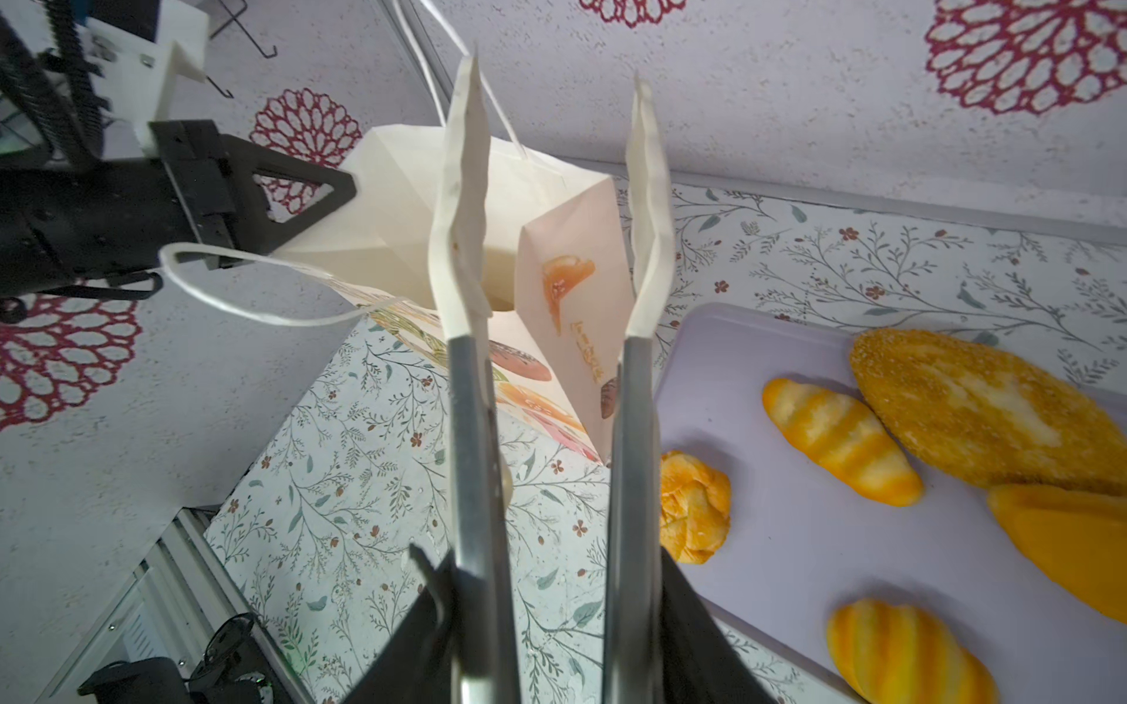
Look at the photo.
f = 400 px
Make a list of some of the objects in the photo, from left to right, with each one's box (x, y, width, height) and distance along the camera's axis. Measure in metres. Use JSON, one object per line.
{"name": "purple tray", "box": [656, 303, 471, 401], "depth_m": 0.329}
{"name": "yellow bread roll", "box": [660, 451, 71, 113], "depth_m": 0.324}
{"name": "yellow bread roll", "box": [762, 378, 162, 129], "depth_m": 0.327}
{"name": "yellow bread roll", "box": [827, 599, 171, 105], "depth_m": 0.256}

